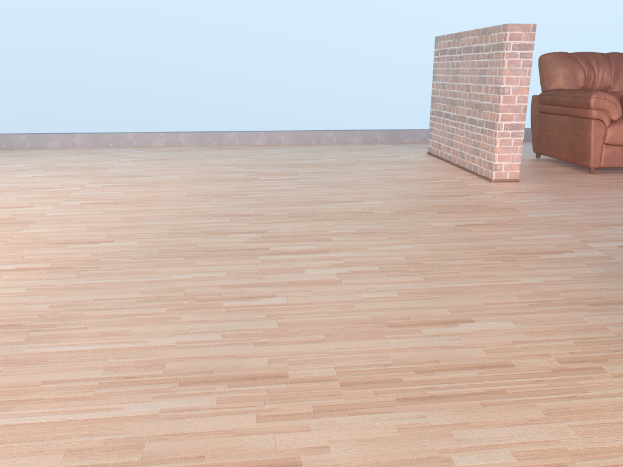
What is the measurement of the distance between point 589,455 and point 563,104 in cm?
382

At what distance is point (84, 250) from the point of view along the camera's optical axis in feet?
7.75

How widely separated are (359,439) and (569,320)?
920 mm

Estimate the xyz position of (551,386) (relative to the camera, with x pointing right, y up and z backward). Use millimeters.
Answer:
(601, -383, -1351)

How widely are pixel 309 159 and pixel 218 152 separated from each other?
0.99 metres

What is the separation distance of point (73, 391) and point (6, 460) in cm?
25

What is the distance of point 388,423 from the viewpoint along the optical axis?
47.5 inches

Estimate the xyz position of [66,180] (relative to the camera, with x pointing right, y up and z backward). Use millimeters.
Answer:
(-1766, 383, -3881)

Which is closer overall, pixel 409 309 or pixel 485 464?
pixel 485 464

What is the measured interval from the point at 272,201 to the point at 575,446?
2.36 m

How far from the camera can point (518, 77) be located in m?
3.64

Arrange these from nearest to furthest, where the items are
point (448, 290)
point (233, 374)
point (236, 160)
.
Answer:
point (233, 374)
point (448, 290)
point (236, 160)

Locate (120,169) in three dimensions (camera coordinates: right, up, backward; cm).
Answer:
(-152, 51, -429)

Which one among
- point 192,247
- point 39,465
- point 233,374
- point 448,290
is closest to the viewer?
point 39,465

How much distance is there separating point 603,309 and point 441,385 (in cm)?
79

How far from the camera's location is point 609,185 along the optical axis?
148 inches

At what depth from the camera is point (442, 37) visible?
469 centimetres

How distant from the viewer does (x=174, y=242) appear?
2.47 meters

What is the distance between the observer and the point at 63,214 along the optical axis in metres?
2.95

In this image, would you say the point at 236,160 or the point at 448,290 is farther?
the point at 236,160

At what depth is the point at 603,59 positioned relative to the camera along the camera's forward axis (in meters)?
4.64

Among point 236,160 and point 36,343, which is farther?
point 236,160

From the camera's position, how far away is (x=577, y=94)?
4.12 metres
